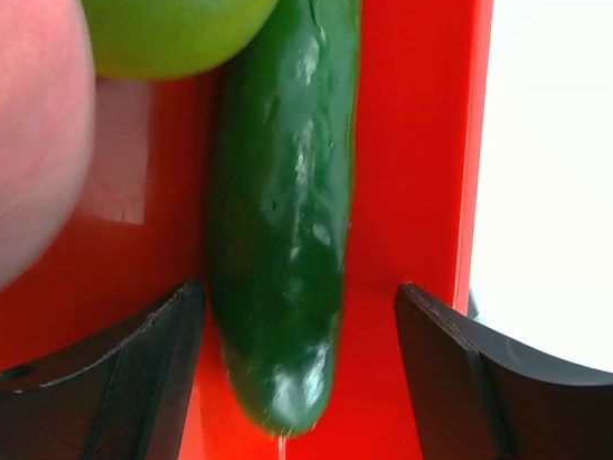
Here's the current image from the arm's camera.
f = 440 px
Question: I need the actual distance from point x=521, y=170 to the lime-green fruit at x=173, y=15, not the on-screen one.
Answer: 260 millimetres.

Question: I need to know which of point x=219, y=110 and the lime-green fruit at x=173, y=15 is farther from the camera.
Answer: Point x=219, y=110.

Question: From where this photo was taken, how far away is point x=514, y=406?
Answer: 66 millimetres.

